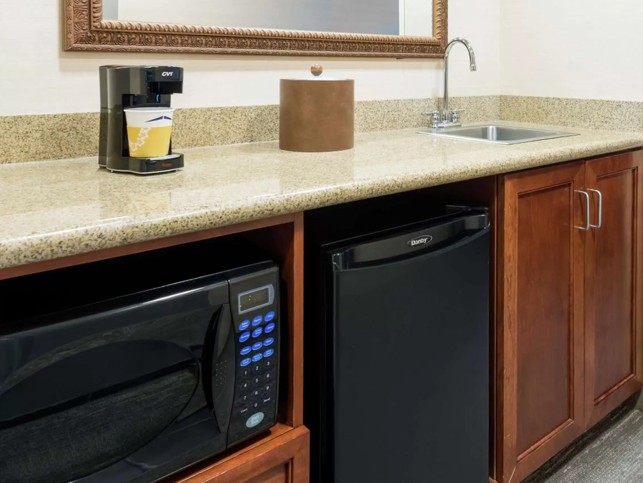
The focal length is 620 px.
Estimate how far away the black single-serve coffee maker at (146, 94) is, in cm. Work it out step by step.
Edges: (141, 65), (141, 174)
Real size ≈ 21.4 cm
Apparent size = 174 - 65 = 109 px
Distance = focal length × real size / apparent size = 620 × 21.4 / 109 = 121.7 cm
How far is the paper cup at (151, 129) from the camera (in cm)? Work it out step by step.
Edges: (148, 106), (148, 158)
Real size ≈ 10.0 cm
Apparent size = 158 - 106 = 52 px
Distance = focal length × real size / apparent size = 620 × 10.0 / 52 = 119.2 cm
